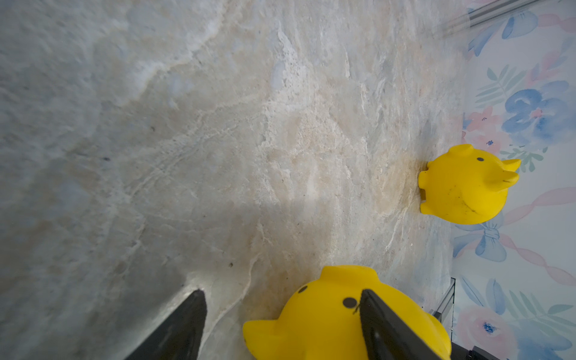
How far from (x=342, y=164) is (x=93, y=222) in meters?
0.174

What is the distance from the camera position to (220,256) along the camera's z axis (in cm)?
11.5

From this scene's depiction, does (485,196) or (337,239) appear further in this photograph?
(485,196)

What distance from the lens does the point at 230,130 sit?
0.115 metres

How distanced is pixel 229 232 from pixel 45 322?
0.242 ft

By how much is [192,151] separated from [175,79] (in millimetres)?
32

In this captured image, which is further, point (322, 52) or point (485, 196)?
point (485, 196)

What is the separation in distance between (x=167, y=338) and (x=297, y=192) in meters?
0.108

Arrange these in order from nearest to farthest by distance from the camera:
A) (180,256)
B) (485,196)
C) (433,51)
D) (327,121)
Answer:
(180,256) < (327,121) < (485,196) < (433,51)

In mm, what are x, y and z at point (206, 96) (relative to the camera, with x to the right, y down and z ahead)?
(-40, -43, 106)

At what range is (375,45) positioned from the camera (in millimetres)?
219

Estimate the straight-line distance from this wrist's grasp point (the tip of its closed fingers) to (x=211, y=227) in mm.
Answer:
51

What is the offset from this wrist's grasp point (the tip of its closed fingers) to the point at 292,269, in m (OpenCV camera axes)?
(0.007, 0.011, 0.059)

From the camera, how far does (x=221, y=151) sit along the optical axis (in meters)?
0.112

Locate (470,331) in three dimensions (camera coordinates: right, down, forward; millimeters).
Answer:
(555, 411, 596)

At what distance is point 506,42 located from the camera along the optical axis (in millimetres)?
534

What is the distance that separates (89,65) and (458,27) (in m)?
0.680

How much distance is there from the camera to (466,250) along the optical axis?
23.53 inches

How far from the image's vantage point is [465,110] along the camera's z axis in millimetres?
588

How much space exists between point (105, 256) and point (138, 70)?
0.075m

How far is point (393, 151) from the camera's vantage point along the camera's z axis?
0.266 m

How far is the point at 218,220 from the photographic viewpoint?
4.47 inches

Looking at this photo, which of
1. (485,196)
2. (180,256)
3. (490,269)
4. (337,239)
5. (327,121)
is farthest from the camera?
(490,269)

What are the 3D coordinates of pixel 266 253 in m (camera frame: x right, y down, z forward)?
(-0.011, 0.044, 0.137)

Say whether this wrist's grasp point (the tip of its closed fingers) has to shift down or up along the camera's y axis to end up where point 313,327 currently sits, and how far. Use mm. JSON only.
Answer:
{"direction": "down", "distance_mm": 18}

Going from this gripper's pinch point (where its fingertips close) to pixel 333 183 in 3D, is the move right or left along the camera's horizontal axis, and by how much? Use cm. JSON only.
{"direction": "right", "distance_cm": 4.5}
